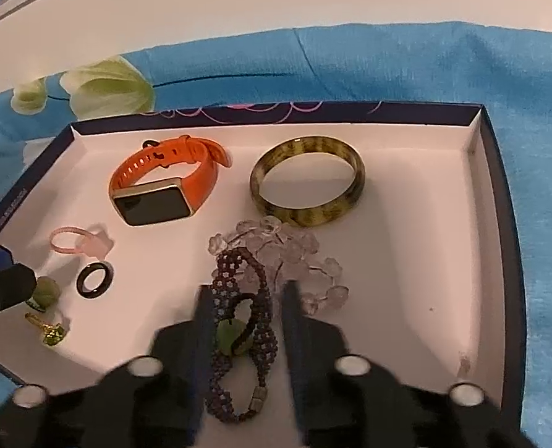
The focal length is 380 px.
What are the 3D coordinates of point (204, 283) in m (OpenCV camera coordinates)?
(-0.033, 0.028, 0.176)

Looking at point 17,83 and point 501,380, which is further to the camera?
point 17,83

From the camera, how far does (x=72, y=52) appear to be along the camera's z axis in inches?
13.00

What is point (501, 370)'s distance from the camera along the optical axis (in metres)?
0.10

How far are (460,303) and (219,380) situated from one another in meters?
0.10

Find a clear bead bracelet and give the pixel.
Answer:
(305, 257)

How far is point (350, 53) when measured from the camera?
23.9cm

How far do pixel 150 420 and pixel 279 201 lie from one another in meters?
0.14

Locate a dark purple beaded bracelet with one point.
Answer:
(252, 329)

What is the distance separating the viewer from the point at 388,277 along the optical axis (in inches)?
6.19

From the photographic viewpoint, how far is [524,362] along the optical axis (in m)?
0.09

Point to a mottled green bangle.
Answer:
(308, 190)

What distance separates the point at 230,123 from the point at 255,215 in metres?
0.07

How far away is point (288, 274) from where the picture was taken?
15.4cm

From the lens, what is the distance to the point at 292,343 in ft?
0.31

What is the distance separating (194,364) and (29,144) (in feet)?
1.21

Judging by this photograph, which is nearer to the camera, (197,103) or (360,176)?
(360,176)

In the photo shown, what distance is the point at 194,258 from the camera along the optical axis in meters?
0.19

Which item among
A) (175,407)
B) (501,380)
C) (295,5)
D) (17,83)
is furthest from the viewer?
(17,83)

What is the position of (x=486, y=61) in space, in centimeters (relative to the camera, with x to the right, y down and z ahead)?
(14.3, -10.5, 20.8)

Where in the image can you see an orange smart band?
(169, 183)
